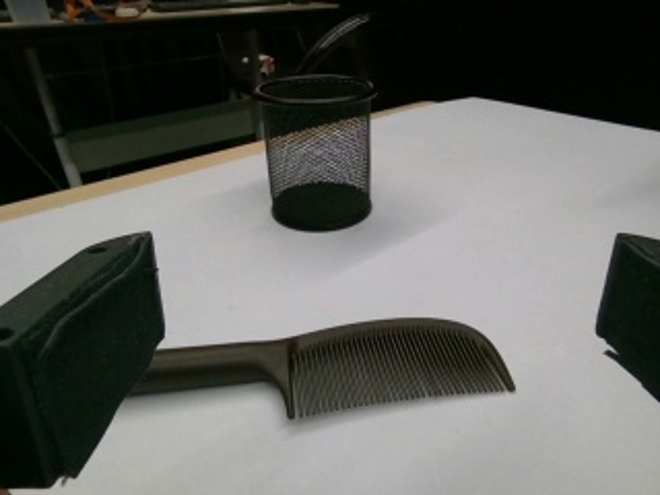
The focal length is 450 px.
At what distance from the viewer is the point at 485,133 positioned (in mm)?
548

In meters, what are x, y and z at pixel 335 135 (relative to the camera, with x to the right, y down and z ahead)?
(0.004, -0.077, 0.309)

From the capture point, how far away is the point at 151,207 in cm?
39.3

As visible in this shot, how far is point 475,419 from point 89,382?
16.9 cm

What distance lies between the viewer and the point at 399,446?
18.3 cm

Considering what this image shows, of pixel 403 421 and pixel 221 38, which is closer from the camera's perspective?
pixel 403 421

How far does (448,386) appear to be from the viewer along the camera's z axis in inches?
8.15

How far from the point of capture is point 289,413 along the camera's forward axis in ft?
0.638

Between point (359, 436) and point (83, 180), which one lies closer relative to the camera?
point (359, 436)

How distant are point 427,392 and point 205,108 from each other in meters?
1.768

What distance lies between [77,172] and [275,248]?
1492 millimetres

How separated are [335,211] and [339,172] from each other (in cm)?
3.1

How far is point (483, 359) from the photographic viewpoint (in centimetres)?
21.8

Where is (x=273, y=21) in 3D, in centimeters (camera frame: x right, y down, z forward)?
(-15.1, -60.8, 120.8)

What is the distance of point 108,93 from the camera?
176.2 centimetres

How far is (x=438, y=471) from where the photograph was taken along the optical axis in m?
0.173

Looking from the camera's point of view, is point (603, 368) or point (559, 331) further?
point (559, 331)
